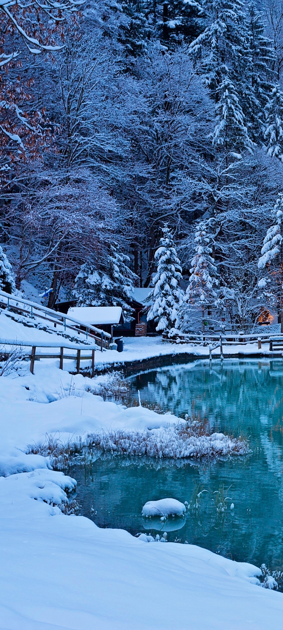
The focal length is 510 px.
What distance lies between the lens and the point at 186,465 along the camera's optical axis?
9766mm

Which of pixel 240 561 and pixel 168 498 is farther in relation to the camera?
pixel 168 498

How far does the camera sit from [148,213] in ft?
159

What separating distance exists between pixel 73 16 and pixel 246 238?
134 ft

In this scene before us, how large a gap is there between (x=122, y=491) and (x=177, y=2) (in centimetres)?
5151

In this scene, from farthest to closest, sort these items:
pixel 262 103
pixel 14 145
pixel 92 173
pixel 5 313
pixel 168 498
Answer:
pixel 262 103
pixel 92 173
pixel 14 145
pixel 5 313
pixel 168 498

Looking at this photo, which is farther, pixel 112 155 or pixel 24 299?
pixel 112 155

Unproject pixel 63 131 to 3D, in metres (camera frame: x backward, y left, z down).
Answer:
(-35.41, 5.44, -12.80)

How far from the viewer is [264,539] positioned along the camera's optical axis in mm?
6531

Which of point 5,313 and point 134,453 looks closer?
point 134,453

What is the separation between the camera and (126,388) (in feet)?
59.1

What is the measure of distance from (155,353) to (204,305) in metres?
11.7

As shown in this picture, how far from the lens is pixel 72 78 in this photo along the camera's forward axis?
113ft

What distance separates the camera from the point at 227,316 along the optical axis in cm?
4591

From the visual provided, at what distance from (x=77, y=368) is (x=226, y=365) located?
39.5 feet

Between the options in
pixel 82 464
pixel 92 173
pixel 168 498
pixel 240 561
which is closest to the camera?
pixel 240 561

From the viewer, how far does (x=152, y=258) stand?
1873 inches

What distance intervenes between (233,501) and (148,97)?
4293cm

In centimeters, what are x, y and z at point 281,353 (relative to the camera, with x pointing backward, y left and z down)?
(-3125, -865, 238)

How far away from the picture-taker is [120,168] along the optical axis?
40.7 m

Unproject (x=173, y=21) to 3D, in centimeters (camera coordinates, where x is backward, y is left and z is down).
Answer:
(-4853, -308, -2808)

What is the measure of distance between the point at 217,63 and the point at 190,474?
47.2 m

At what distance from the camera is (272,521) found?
23.2 feet
